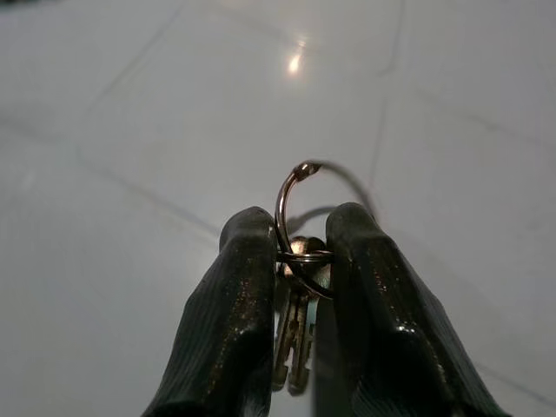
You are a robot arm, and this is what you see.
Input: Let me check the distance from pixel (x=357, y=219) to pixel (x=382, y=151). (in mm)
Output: around 56mm
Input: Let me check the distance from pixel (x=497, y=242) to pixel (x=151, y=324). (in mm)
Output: around 117mm
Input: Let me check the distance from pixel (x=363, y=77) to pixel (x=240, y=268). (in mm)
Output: around 127mm
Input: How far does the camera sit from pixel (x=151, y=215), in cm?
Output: around 11.3cm
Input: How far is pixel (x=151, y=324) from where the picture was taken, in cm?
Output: around 9.5cm
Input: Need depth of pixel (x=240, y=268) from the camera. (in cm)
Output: around 7.0cm
